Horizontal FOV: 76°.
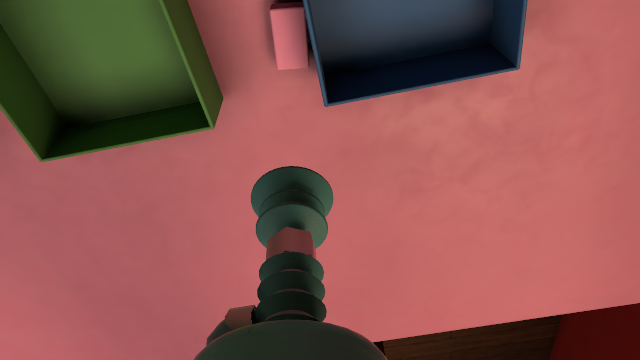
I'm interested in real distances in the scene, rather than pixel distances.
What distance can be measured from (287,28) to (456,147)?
191 mm

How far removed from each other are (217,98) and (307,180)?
228mm

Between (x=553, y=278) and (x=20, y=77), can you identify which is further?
(x=553, y=278)

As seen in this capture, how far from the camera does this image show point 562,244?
47.0cm

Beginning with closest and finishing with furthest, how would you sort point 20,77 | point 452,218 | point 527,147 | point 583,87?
point 20,77 < point 583,87 < point 527,147 < point 452,218

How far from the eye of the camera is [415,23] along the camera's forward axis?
0.31 metres

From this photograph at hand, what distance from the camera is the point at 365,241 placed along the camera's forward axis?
1.483ft

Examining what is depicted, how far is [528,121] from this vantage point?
368mm

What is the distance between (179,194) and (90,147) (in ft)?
0.34

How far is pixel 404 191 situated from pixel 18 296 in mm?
461

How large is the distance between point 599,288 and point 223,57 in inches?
20.98

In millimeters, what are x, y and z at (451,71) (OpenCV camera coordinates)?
(95, -78, 295)

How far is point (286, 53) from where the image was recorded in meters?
0.30

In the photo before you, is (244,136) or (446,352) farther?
(446,352)

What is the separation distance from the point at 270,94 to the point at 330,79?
0.05 metres

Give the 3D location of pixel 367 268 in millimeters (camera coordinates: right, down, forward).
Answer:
(56, 103, 480)

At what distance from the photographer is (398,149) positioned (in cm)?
38.0

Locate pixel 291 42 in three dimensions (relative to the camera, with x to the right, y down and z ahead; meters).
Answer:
(-0.021, -0.100, 0.300)

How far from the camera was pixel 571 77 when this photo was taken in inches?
13.54

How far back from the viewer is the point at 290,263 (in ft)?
0.32

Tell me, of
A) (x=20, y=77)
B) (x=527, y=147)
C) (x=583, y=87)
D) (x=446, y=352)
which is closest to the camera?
(x=20, y=77)

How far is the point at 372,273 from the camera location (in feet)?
1.59

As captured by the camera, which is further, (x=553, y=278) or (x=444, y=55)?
(x=553, y=278)
